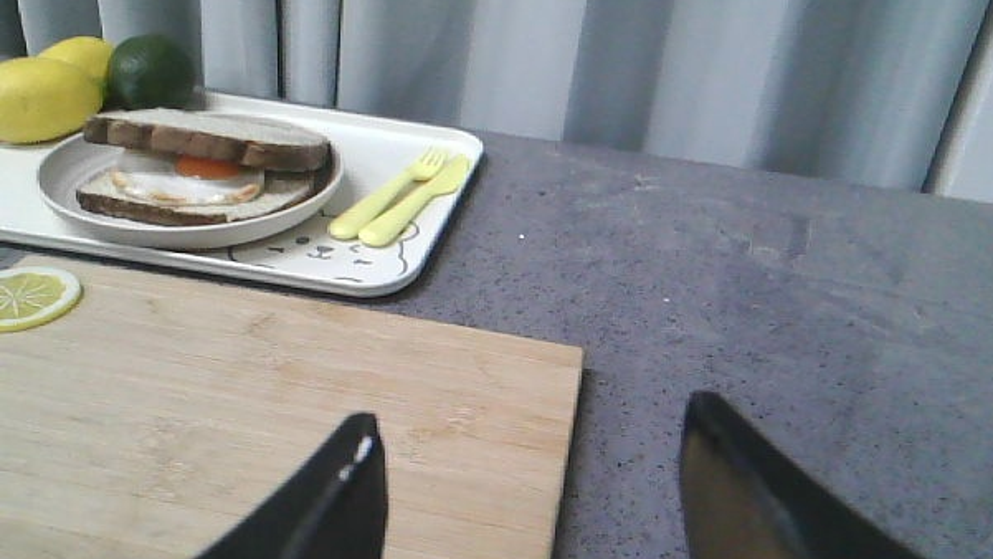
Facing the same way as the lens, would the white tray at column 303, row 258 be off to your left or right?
Left.
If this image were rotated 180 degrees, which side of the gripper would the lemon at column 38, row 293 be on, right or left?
Right.
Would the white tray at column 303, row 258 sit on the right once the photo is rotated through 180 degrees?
Yes.
